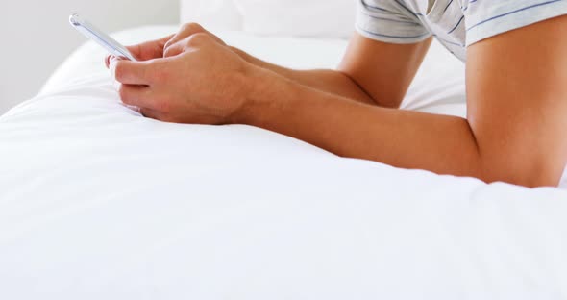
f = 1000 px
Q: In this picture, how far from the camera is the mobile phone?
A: 114.3cm
